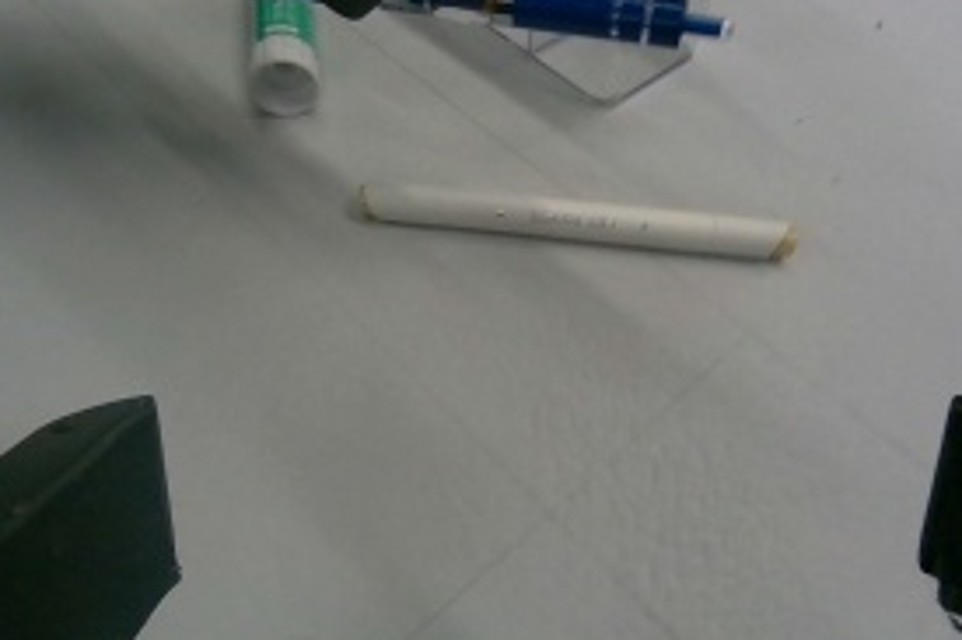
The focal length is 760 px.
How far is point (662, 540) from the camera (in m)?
0.205
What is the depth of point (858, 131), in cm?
29.5
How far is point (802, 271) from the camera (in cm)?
25.6
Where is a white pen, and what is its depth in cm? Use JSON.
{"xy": [575, 222], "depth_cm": 25.2}
